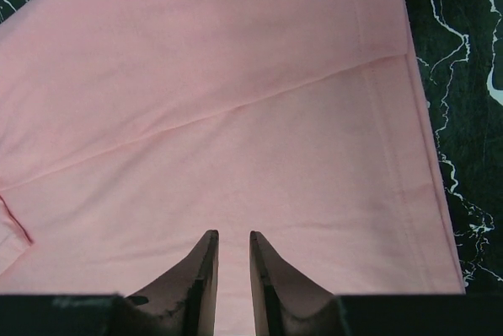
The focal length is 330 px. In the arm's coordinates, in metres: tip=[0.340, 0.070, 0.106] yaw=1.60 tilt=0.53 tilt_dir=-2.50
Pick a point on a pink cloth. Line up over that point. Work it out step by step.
Pink cloth: at (138, 119)
Going straight down, the gripper lands at: (277, 165)
Gap right in the image ≈ -0.104 m
Gap up in the image ≈ 0.028 m
Image right, in the arm's axes = (cos(yaw), sin(yaw)) = (cos(1.60), sin(1.60)) = (-0.029, 1.000)
Image up, in the arm's axes = (-sin(yaw), cos(yaw)) = (-1.000, -0.029)
Move = gap right × image right + gap up × image up = -0.104 × (-0.029, 1.000) + 0.028 × (-1.000, -0.029) = (-0.025, -0.105) m
Target = tip + move = (0.340, 0.070) + (-0.025, -0.105) = (0.315, -0.035) m
Length of the move = √((-0.025)² + (-0.105)²) = 0.108 m
Lined up before the move (within 0.02 m)? 0.108 ≥ 0.02, so no
